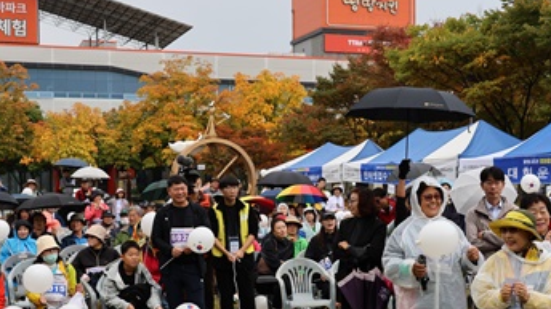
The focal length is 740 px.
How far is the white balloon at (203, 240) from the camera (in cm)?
736.3
